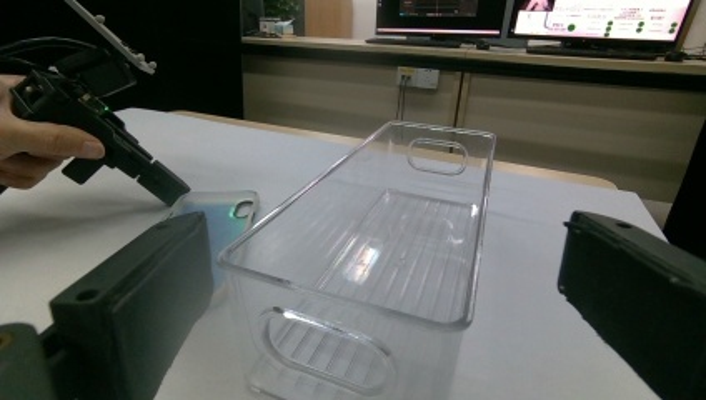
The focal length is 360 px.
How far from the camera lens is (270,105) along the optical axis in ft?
5.875

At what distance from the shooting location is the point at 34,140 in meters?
0.253

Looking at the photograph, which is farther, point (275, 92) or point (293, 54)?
point (275, 92)

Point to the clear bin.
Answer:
(367, 157)

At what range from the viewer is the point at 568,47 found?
4.994 ft

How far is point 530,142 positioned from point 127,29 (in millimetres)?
1517

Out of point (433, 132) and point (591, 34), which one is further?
point (591, 34)

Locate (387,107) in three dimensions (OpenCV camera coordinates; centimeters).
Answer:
(15.2, -40.0, 158.4)

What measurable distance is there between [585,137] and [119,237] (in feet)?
5.142

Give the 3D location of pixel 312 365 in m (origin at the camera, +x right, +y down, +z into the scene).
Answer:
(-0.021, 0.085, 0.185)

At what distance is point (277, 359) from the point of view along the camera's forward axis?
156 millimetres

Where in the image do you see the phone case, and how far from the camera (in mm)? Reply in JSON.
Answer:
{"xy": [220, 214], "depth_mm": 323}

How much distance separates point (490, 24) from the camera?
161.4 cm

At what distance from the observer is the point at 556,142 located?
1.430 meters

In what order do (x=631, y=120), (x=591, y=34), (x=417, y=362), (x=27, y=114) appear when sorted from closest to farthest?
(x=417, y=362)
(x=27, y=114)
(x=631, y=120)
(x=591, y=34)

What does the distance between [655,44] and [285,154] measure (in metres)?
1.651

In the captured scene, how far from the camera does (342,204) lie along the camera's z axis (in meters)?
0.261

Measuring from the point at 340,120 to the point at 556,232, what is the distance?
1453 millimetres

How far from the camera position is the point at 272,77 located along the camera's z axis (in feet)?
5.652
